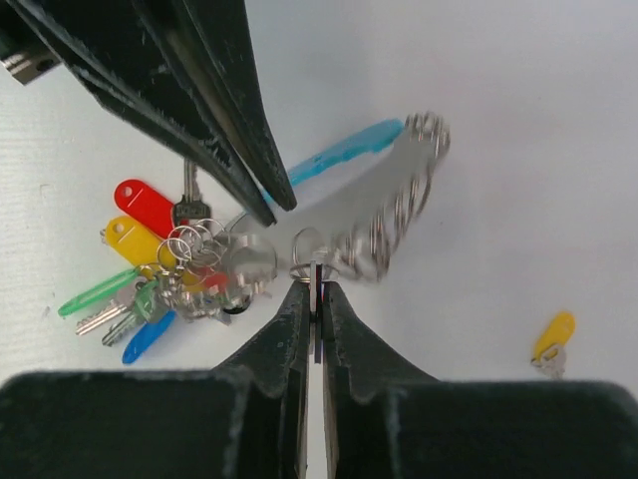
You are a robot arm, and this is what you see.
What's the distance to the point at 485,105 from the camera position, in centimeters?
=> 33.5 centimeters.
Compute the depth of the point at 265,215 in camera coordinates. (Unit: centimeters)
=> 15.0 centimeters.
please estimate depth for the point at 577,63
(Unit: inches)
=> 14.1 inches.
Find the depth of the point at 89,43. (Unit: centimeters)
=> 9.5 centimeters.
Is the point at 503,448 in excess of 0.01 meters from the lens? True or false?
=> True.
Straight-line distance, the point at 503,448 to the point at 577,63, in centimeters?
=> 42.0 centimeters.
